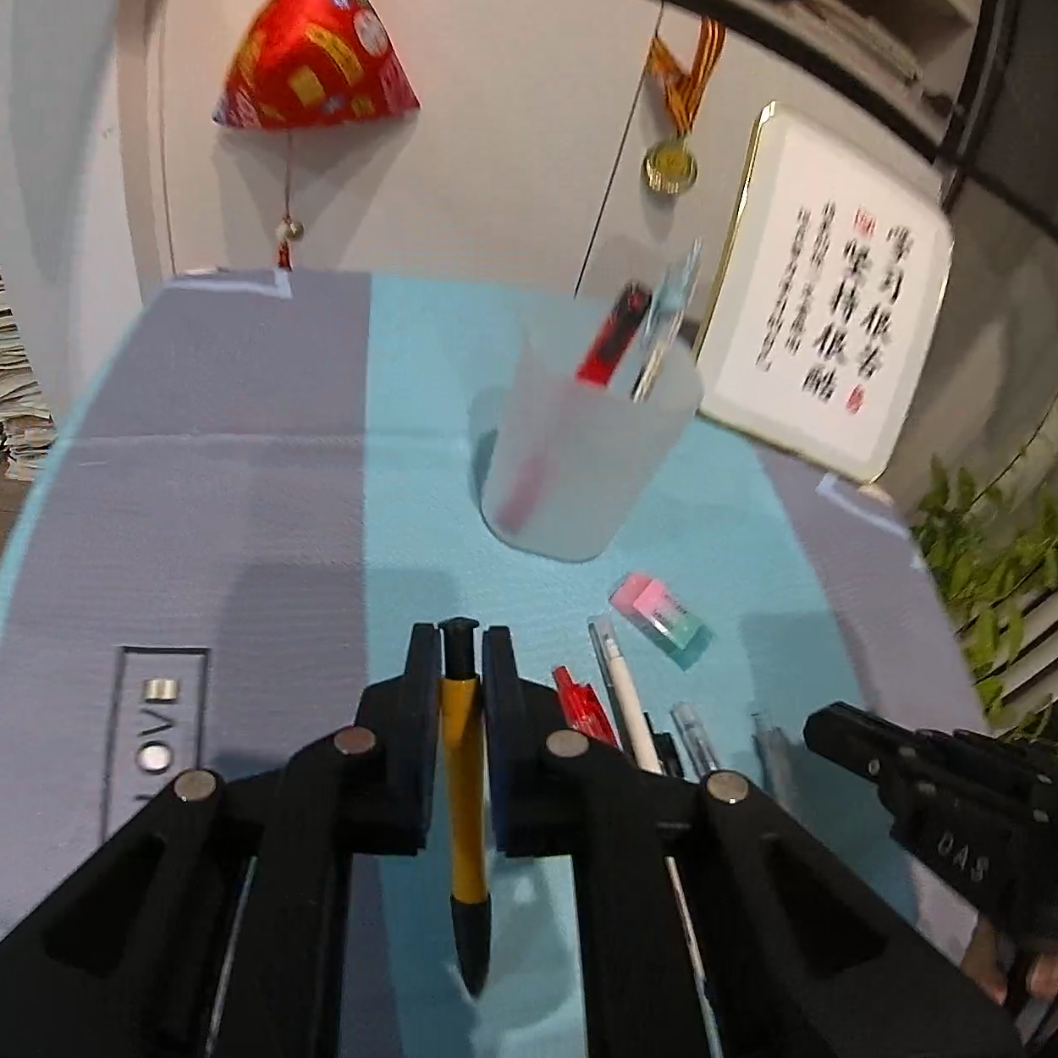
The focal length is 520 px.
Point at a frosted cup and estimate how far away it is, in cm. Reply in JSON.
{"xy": [585, 455], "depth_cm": 18.1}
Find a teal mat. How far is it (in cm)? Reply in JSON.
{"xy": [414, 431], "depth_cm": 26.9}
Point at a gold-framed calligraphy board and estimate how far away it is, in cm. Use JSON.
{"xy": [819, 312], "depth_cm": 28.0}
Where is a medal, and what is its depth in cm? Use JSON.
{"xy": [669, 166], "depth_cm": 46.1}
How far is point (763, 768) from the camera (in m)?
0.180
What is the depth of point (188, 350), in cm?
28.2
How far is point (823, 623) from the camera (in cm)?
23.6
